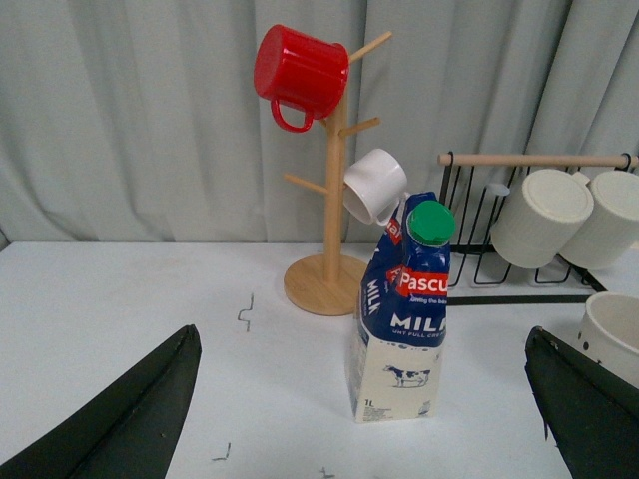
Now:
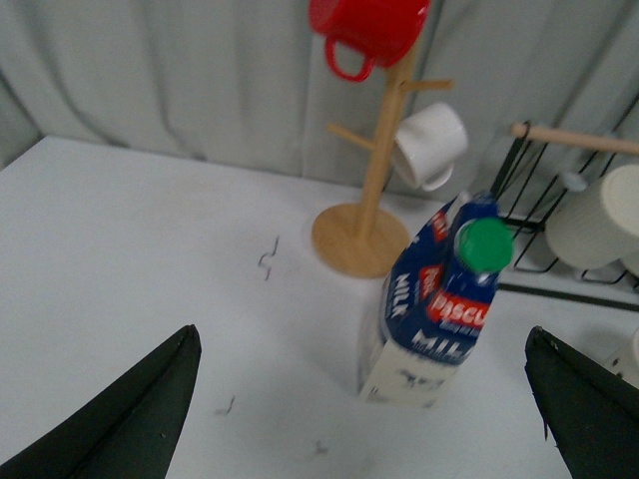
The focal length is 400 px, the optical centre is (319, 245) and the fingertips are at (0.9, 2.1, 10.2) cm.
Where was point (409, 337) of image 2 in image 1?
[387, 324]
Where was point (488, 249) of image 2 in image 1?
[435, 224]
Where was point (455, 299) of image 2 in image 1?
[417, 275]
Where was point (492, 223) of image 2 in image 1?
[433, 203]
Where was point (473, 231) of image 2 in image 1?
[418, 212]
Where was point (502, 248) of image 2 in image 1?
[448, 224]
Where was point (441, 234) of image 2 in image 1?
[397, 237]
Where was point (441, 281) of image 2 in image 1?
[403, 263]
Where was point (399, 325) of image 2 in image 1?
[377, 317]
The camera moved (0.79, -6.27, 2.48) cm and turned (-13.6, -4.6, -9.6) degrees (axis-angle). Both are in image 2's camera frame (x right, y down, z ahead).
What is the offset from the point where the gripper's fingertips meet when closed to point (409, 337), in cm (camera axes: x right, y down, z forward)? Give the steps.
Match in image 1: (387, 324)
Lens distortion: small
Without the rotation = (387, 324) rotated by (13.6, 4.6, 9.6) degrees = (412, 242)
Shift in y = 242 − 337 = -95 px
Pixels from centre = 242 − 245 = -3 px
Depth = (focal length × move down − pixels from centre × move ahead) ÷ shift = (400 × (-6.27) − (-3) × 2.48) ÷ (-95) = (-2508 − (-7.44)) ÷ (-95) = -2500.56 ÷ (-95) = 26.3 cm
Right of the camera = (x − centre x) × depth ÷ focal length = (409 − 319) × 26.3 ÷ 400 = 5.9 cm
Down from the camera = (y − centre y) × depth ÷ focal length = (337 − 245) × 26.3 ÷ 400 = 6.0 cm
From the fingertips = (right, down, depth) − fingertips = (5.9, 6.0, 26.3) − (0.9, 2.1, 10.2) = (5.0, 3.9, 16.1) cm
Between the fingers? no
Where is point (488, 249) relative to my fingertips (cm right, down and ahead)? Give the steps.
Match in image 1: (435, 224)
Lens distortion: small
Without the rotation = (435, 224) rotated by (13.6, 4.6, 9.6) degrees = (486, 148)
Shift in y = 148 − 249 = -101 px
Pixels from centre = 148 − 245 = -97 px
Depth = (focal length × move down − pixels from centre × move ahead) ÷ shift = (400 × (-6.27) − (-97) × 2.48) ÷ (-101) = (-2508 − (-240.56)) ÷ (-101) = -2267.44 ÷ (-101) = 22.4 cm
Right of the camera = (x − centre x) × depth ÷ focal length = (488 − 319) × 22.4 ÷ 400 = 9.5 cm
Down from the camera = (y − centre y) × depth ÷ focal length = (249 − 245) × 22.4 ÷ 400 = 0.2 cm
From the fingertips = (right, down, depth) − fingertips = (9.5, 0.2, 22.4) − (0.9, 2.1, 10.2) = (8.6, -1.9, 12.2) cm
Between the fingers? no
